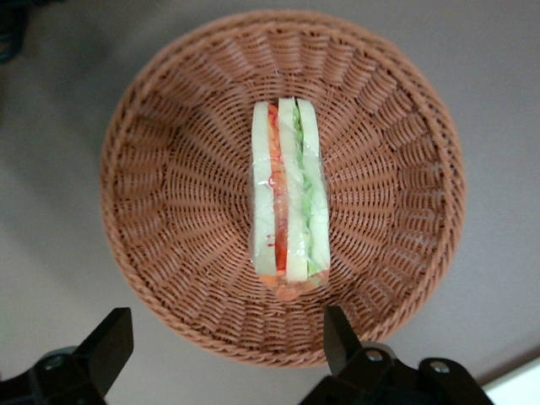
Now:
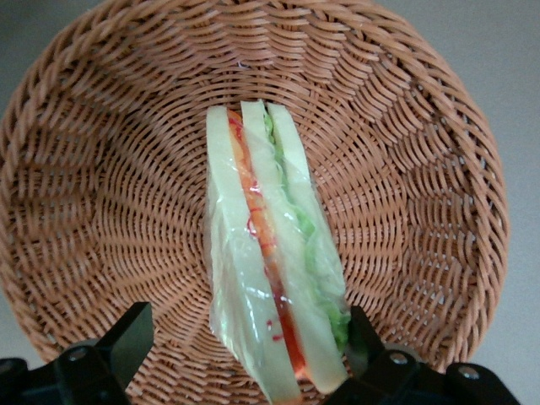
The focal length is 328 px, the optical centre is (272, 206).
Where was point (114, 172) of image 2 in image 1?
[181, 150]
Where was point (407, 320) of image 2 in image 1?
[397, 259]
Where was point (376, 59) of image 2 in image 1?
[373, 69]
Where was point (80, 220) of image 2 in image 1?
[155, 187]
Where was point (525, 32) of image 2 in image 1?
[481, 49]
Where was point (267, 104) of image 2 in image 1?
[297, 100]
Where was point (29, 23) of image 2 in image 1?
[121, 42]
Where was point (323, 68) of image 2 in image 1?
[337, 75]
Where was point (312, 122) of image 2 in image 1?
[328, 113]
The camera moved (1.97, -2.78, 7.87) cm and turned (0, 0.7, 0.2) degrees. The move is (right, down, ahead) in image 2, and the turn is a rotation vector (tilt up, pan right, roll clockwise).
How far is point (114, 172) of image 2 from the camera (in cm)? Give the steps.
Match in image 1: (181, 150)
Lens distortion: small
Corrected for the turn = (181, 150) rotated by (0, -0.7, -0.2) degrees = (176, 150)
Disparity in x = 176 - 114 = 62 px
Pixels from centre = 176 - 272 = -96 px
Depth = (focal length * move right - pixels from centre * move ahead) / disparity = (328 * 1.97 - (-96) * 7.87) / 62 = (646.16 - (-755.52)) / 62 = 1401.68 / 62 = 22.6 cm
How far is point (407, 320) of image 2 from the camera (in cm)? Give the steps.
Match in image 1: (397, 259)
Lens distortion: small
Corrected for the turn = (397, 259) rotated by (0, -0.7, -0.2) degrees = (393, 258)
Disparity in y = 258 - 320 = -62 px
Pixels from centre = 258 - 206 = 52 px
Depth = (focal length * move down - pixels from centre * move ahead) / disparity = (328 * (-2.78) - 52 * 7.87) / (-62) = (-911.84 - 409.24) / (-62) = -1321.08 / (-62) = 21.3 cm
